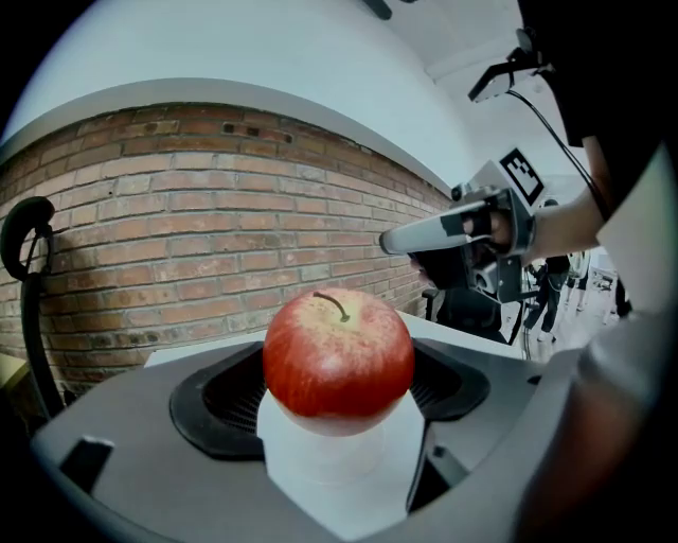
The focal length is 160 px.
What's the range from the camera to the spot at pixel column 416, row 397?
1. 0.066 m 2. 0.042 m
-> 1.
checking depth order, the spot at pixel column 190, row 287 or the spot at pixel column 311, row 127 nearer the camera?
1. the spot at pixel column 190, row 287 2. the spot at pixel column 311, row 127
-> 1.
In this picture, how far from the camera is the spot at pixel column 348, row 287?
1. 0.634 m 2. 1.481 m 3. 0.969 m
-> 1.
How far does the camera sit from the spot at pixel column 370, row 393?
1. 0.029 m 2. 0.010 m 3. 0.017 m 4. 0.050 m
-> 4.
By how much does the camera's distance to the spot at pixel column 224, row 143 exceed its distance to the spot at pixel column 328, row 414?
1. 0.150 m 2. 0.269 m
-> 2.
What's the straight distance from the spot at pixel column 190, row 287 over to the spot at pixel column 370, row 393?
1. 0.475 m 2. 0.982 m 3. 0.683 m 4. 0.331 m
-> 1.
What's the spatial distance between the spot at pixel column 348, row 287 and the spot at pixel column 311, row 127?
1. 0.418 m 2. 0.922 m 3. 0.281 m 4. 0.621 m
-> 4.
